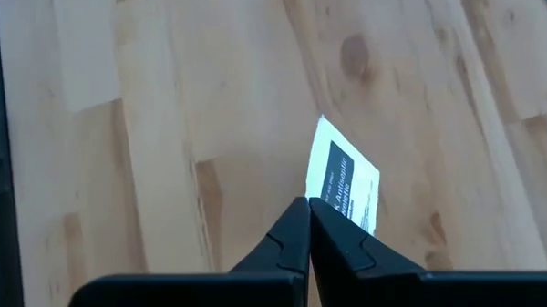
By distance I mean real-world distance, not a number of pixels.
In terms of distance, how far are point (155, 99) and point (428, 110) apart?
17.2cm

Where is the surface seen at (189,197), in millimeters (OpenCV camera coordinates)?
(-53, 28, 189)

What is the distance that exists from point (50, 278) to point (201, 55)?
0.183 metres

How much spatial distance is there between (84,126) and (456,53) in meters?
0.244

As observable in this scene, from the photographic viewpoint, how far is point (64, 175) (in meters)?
0.211

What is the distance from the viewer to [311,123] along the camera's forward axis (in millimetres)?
178

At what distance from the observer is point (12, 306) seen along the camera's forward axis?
20.4 centimetres

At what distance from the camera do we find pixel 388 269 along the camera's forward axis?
0.058 meters

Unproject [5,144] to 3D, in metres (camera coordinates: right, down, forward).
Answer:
(-0.193, -0.007, 0.219)

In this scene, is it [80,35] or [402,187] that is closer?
[402,187]

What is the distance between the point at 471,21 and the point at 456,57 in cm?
2.3

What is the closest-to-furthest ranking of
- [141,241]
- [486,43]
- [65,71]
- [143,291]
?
[143,291] → [486,43] → [141,241] → [65,71]

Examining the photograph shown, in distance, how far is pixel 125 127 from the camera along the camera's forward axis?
20.5 cm

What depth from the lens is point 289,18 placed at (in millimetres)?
189

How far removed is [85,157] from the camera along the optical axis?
0.209m

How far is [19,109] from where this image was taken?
226 mm

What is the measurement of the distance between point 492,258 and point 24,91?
0.326m

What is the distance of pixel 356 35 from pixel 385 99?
0.044 m

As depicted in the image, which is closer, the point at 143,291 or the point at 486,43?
the point at 143,291

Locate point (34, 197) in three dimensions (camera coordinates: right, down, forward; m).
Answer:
(-0.170, 0.031, 0.214)

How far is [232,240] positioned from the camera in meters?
0.179

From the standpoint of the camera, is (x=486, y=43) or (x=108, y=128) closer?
(x=486, y=43)

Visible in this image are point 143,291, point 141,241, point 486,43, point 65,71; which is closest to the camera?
point 143,291
